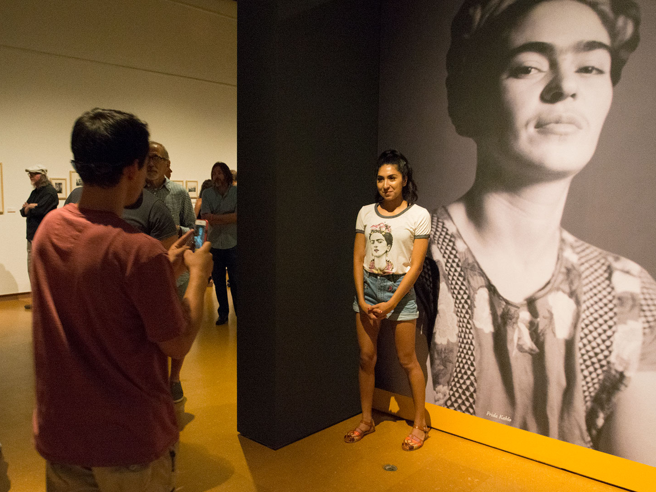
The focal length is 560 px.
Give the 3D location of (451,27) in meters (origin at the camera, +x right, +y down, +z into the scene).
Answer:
(0.80, -1.43, 3.70)

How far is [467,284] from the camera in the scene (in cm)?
372

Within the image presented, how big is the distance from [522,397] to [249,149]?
7.49ft

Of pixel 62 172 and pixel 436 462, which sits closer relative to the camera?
pixel 436 462

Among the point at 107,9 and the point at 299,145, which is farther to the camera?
the point at 107,9

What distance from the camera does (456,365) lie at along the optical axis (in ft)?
12.4

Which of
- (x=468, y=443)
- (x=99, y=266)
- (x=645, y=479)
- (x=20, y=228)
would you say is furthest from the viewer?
(x=20, y=228)

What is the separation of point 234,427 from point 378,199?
6.02ft

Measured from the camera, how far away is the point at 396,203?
3.59 metres

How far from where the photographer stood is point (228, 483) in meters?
2.99

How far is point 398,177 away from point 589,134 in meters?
1.09

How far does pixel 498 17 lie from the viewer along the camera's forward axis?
3498 mm

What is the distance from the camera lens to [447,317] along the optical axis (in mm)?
3809

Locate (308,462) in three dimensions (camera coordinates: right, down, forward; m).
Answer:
(-0.12, 1.29, 3.30)

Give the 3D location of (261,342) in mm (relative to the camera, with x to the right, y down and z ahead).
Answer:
(-414, 601, 3449)

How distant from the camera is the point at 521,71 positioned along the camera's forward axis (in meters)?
3.44

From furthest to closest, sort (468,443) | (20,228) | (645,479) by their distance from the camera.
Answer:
1. (20,228)
2. (468,443)
3. (645,479)

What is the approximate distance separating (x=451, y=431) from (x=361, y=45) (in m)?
2.70

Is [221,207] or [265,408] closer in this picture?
[265,408]

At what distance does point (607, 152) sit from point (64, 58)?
7.51m

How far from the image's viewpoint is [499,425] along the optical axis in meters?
3.63

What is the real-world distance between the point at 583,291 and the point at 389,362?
4.68ft

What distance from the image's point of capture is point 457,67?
370 cm
